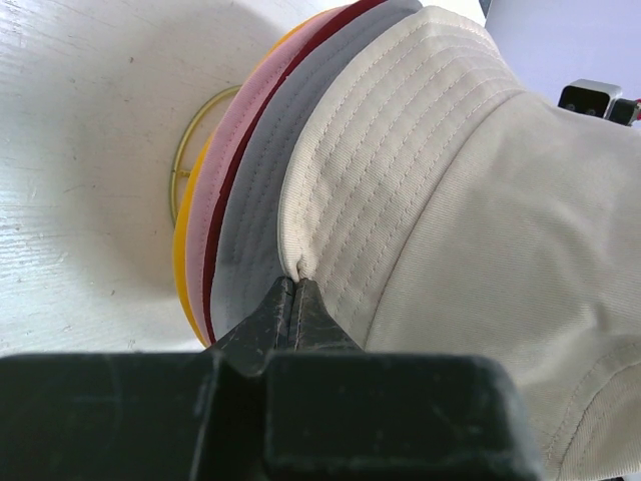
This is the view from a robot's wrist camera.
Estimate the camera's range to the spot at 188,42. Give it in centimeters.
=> Looks like 23.9 cm.
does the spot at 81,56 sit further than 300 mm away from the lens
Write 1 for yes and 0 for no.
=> 0
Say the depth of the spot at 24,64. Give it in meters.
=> It's roughly 0.175 m from the lens.
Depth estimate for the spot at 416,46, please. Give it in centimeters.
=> I'd estimate 14.2 cm.
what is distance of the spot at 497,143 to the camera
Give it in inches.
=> It's roughly 5.8 in from the lens.
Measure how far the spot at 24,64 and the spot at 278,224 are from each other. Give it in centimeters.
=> It's about 14.7 cm.
